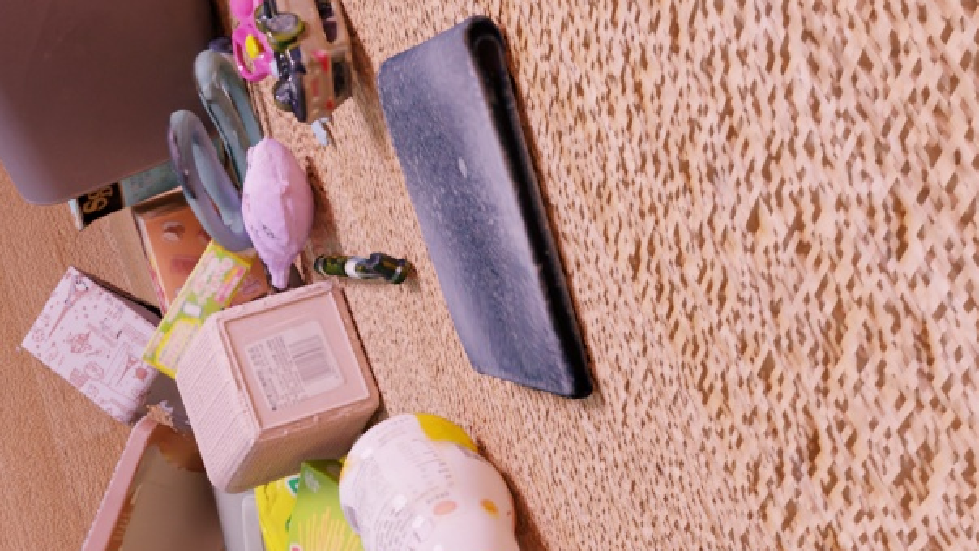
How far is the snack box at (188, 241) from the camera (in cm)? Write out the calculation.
Opposite edges: (135, 208), (167, 311)
True size ≈ 8.2 cm
Apparent size = √((167 − 135)² + (311 − 208)²) = 108 px
Focal length ≈ 1490 px
Distance = focal length × true size / apparent size = 1490 × 8.2 / 108 = 113.1 cm
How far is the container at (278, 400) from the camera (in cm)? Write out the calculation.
Opposite edges: (186, 417), (365, 353)
True size ≈ 10.8 cm
Apparent size = √((365 − 186)² + (417 − 353)²) = 190 px
Distance = focal length × true size / apparent size = 1490 × 10.8 / 190 = 84.7 cm
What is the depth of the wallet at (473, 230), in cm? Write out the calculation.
Opposite edges: (465, 19), (565, 398)
True size ≈ 12.8 cm
Apparent size = √((565 − 465)² + (398 − 19)²) = 392 px
Distance = focal length × true size / apparent size = 1490 × 12.8 / 392 = 48.7 cm
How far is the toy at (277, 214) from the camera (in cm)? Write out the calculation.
Opposite edges: (285, 144), (273, 287)
True size ≈ 7.8 cm
Apparent size = √((285 − 273)² + (287 − 144)²) = 144 px
Distance = focal length × true size / apparent size = 1490 × 7.8 / 144 = 80.7 cm
